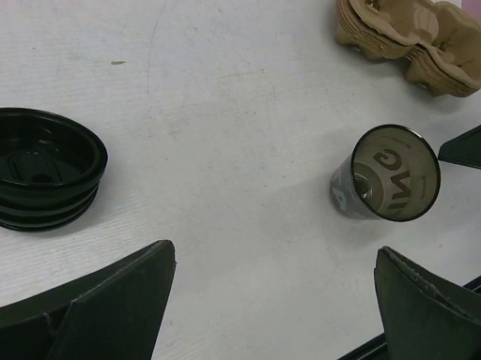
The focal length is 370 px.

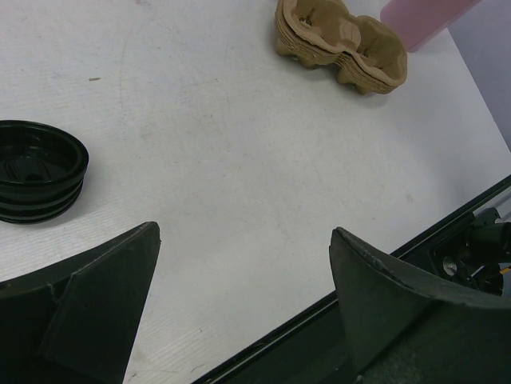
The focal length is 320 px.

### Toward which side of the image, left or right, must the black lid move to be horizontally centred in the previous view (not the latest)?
right

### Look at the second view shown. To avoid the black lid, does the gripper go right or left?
right

